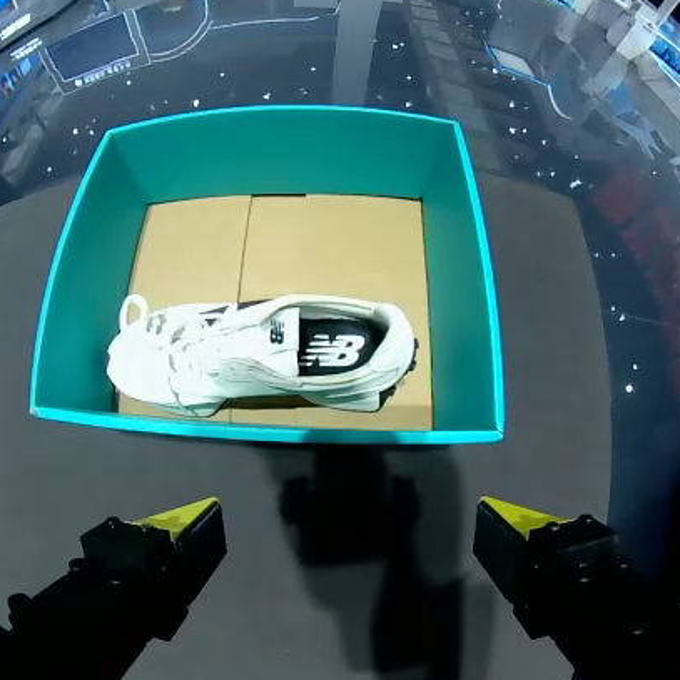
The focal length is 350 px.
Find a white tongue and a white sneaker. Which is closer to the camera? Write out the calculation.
White tongue: at (273, 348), depth ≈ 25.5 cm
White sneaker: at (333, 351), depth ≈ 31.4 cm
Compare the depths: 25.5 < 31.4
Closer: white tongue
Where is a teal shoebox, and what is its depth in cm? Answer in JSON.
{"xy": [284, 151], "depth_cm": 31.6}
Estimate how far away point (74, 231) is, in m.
0.234
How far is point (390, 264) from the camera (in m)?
0.386
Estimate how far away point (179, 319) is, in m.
0.289
